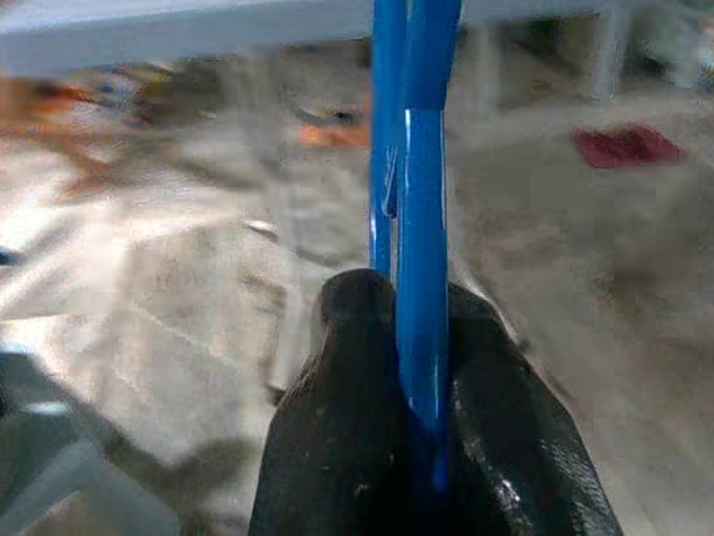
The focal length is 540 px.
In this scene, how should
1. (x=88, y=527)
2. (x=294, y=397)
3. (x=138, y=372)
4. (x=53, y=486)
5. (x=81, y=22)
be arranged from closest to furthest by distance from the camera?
(x=294, y=397) < (x=81, y=22) < (x=53, y=486) < (x=88, y=527) < (x=138, y=372)

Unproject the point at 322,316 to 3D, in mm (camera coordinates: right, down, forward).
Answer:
(-5, 7, 79)

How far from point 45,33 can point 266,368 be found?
0.719 metres

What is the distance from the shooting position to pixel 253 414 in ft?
3.221

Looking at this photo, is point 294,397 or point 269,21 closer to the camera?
point 294,397

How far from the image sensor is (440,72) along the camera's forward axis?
7.3cm

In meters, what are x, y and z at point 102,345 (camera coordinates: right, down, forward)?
(-0.543, 0.166, 1.138)

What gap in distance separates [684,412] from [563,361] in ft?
0.702

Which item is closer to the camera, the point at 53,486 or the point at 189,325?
the point at 53,486

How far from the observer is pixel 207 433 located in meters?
0.963

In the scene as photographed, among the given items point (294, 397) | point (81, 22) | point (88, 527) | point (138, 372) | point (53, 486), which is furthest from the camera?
point (138, 372)

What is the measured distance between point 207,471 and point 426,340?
0.948 m

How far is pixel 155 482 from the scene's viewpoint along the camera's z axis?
905 millimetres

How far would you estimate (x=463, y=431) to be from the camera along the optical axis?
0.060m

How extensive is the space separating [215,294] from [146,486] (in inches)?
17.62

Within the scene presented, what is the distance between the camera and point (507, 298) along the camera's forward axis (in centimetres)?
113.7

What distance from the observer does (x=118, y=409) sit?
1.017 m

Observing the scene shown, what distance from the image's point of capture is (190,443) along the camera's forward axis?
95.1cm

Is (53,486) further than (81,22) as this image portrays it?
Yes

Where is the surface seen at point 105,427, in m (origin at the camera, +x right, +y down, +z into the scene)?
(-0.454, 0.289, 0.959)

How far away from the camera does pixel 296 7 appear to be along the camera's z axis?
487 mm

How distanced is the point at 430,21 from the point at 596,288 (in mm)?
1188

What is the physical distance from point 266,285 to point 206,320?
155 millimetres
